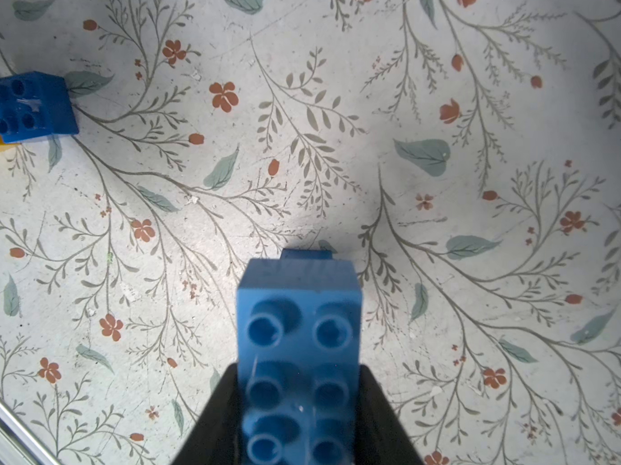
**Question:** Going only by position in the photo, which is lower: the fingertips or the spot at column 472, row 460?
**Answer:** In the photo, the spot at column 472, row 460 appears lower than the fingertips.

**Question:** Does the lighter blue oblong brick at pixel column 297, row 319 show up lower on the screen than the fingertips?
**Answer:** No.

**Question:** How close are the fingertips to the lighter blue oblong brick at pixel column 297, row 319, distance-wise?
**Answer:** 3.8 cm, roughly.

